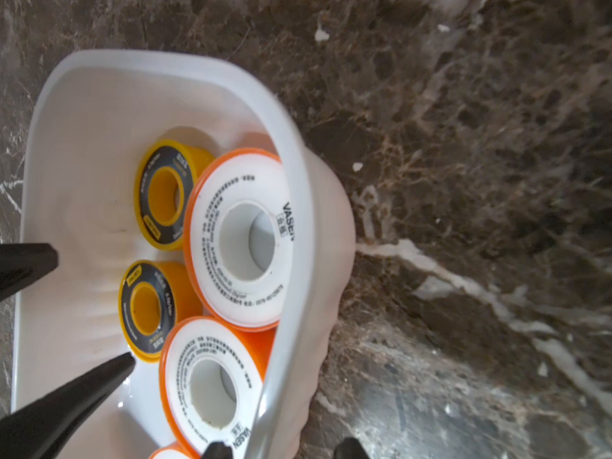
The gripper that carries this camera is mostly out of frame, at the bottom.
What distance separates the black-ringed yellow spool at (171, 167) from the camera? Approx. 166 mm
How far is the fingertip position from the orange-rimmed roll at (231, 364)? Approx. 57 mm
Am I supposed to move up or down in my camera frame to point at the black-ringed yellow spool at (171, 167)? Up
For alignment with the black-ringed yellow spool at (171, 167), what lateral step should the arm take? Left by 59 mm
